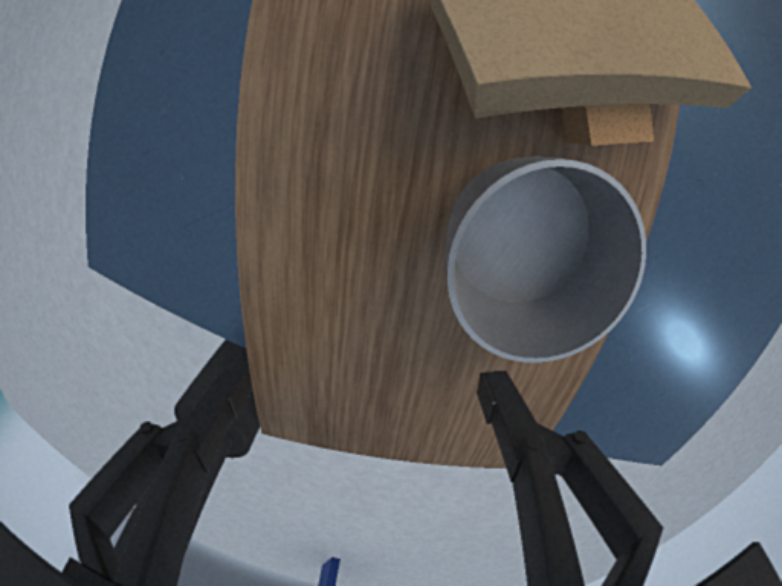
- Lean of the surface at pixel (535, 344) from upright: 2°
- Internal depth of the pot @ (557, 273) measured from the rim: 54 millimetres
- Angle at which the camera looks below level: 62°
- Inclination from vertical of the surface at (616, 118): 90°
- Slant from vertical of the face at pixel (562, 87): 30°
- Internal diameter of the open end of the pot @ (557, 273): 97 millimetres
